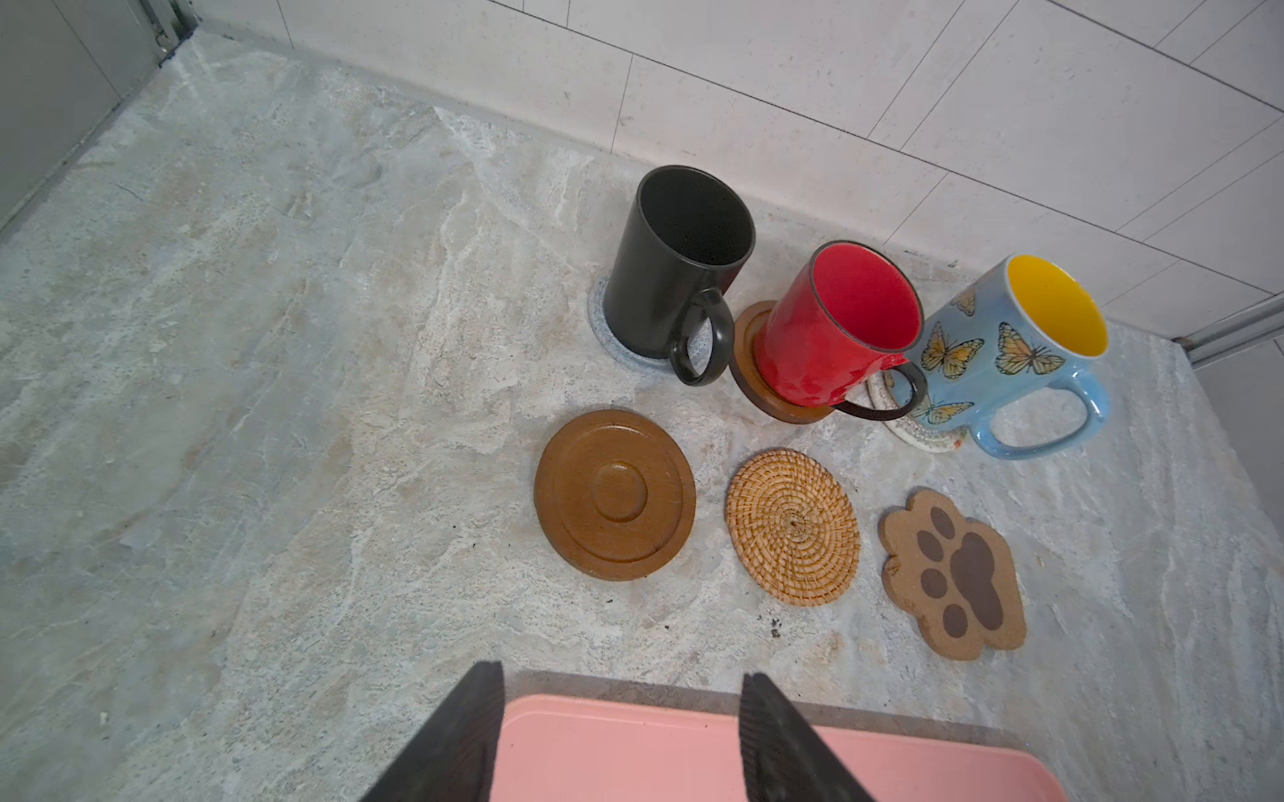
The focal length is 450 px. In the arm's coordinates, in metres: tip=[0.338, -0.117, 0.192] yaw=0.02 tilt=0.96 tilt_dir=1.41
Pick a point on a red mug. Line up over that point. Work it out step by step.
Red mug: pixel (840, 329)
Going straight down, the gripper lands at: (533, 677)
Offset right in the picture ≈ 0.172 m
Offset up in the picture ≈ 0.185 m
Picture right, in the arm's axes = (cos(yaw), sin(yaw)) = (cos(0.02), sin(0.02)) = (1.000, 0.020)
Picture up, in the arm's axes = (-sin(yaw), cos(yaw)) = (-0.020, 1.000)
Move = offset right * picture right + offset up * picture up = 0.172 * (1.000, 0.020) + 0.185 * (-0.020, 1.000) = (0.168, 0.188) m
Goal = tip + move = (0.338, -0.117) + (0.168, 0.188) = (0.506, 0.071) m
Length of the move = sqrt(0.168^2 + 0.188^2) = 0.252 m
Lined up before moving (within 0.02 m)? 0.252 >= 0.02, so no
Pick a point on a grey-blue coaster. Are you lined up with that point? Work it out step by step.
Grey-blue coaster: pixel (622, 357)
Going straight down, the gripper lands at: (533, 677)
Offset right in the picture ≈ 0.050 m
Offset up in the picture ≈ 0.205 m
Picture right, in the arm's axes = (cos(yaw), sin(yaw)) = (cos(0.02), sin(0.02)) = (1.000, 0.020)
Picture up, in the arm's axes = (-sin(yaw), cos(yaw)) = (-0.020, 1.000)
Move = offset right * picture right + offset up * picture up = 0.050 * (1.000, 0.020) + 0.205 * (-0.020, 1.000) = (0.046, 0.206) m
Goal = tip + move = (0.338, -0.117) + (0.046, 0.206) = (0.384, 0.089) m
Length of the move = sqrt(0.046^2 + 0.206^2) = 0.211 m
Lined up (within 0.02 m)? 0.211 >= 0.02, so no
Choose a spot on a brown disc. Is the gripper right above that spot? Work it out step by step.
Brown disc: pixel (612, 477)
Going straight down, the gripper lands at: (533, 677)
Offset right in the picture ≈ 0.043 m
Offset up in the picture ≈ 0.113 m
Picture right, in the arm's axes = (cos(yaw), sin(yaw)) = (cos(0.02), sin(0.02)) = (1.000, 0.020)
Picture up, in the arm's axes = (-sin(yaw), cos(yaw)) = (-0.020, 1.000)
Move = offset right * picture right + offset up * picture up = 0.043 * (1.000, 0.020) + 0.113 * (-0.020, 1.000) = (0.041, 0.114) m
Goal = tip + move = (0.338, -0.117) + (0.041, 0.114) = (0.379, -0.003) m
Length of the move = sqrt(0.041^2 + 0.114^2) = 0.121 m
Lined up (within 0.02 m)? 0.121 >= 0.02, so no
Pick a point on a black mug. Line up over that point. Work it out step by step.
Black mug: pixel (671, 221)
Going straight down, the gripper lands at: (533, 677)
Offset right in the picture ≈ 0.068 m
Offset up in the picture ≈ 0.273 m
Picture right, in the arm's axes = (cos(yaw), sin(yaw)) = (cos(0.02), sin(0.02)) = (1.000, 0.020)
Picture up, in the arm's axes = (-sin(yaw), cos(yaw)) = (-0.020, 1.000)
Move = offset right * picture right + offset up * picture up = 0.068 * (1.000, 0.020) + 0.273 * (-0.020, 1.000) = (0.063, 0.274) m
Goal = tip + move = (0.338, -0.117) + (0.063, 0.274) = (0.401, 0.157) m
Length of the move = sqrt(0.063^2 + 0.274^2) = 0.281 m
Lined up before moving (within 0.02 m)? 0.281 >= 0.02, so no
